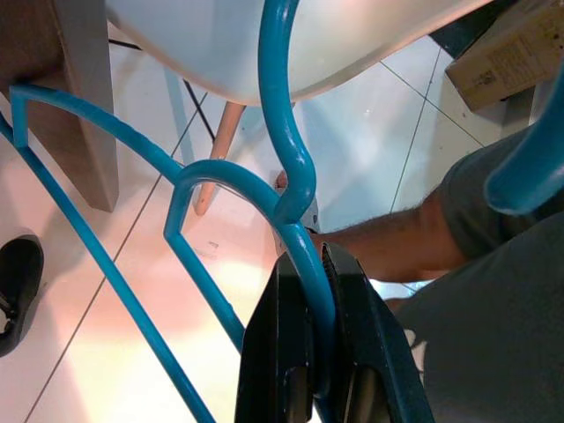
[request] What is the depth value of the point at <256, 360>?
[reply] 67 mm
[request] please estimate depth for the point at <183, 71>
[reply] 355 mm
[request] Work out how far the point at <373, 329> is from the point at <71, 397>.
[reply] 716 mm
